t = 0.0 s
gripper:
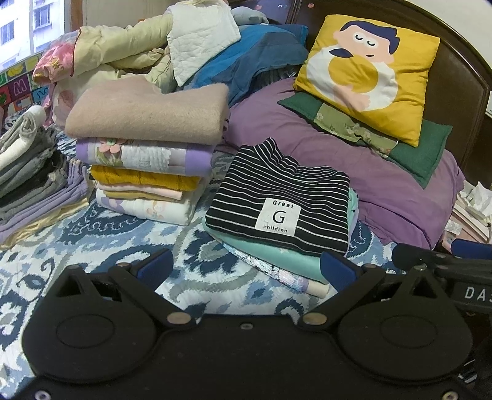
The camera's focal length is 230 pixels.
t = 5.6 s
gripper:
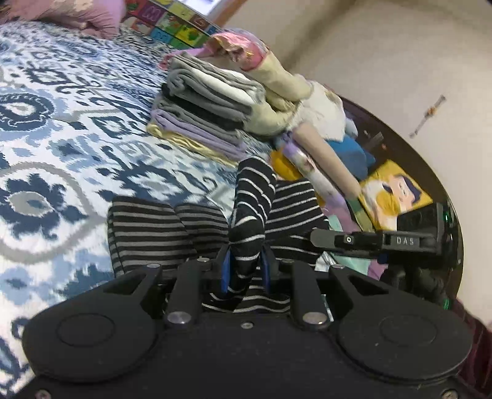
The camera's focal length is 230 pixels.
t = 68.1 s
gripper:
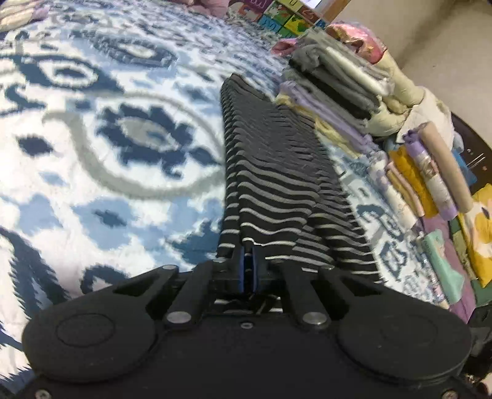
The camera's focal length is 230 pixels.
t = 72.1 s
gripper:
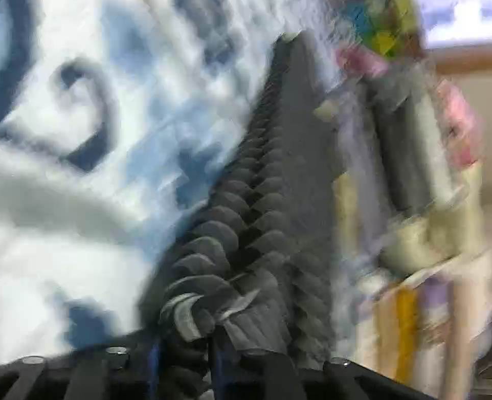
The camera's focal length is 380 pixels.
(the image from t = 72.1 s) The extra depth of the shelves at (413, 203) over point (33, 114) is 48.3 centimetres.
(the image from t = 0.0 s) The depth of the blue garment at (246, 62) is 54.0 centimetres.
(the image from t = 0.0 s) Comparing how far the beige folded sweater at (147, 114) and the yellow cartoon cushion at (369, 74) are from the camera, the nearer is the beige folded sweater.
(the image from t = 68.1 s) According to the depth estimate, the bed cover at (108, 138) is 15.7 centimetres from the camera.
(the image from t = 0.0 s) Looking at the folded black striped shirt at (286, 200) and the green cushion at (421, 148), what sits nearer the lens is the folded black striped shirt.
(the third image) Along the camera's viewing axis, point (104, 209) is 12.7 centimetres out.
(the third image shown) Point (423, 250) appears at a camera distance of 43.6 centimetres.
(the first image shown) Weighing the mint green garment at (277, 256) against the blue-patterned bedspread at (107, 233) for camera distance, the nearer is the mint green garment.
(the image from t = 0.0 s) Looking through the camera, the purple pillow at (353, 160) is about 43.7 centimetres away.
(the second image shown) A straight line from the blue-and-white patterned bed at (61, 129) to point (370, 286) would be 42.4 centimetres long.
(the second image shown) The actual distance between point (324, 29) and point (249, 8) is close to 72.9 centimetres.
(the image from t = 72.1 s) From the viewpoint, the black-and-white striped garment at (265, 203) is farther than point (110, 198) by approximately 6.5 centimetres.
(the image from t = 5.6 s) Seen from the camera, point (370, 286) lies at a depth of 7.4 centimetres.
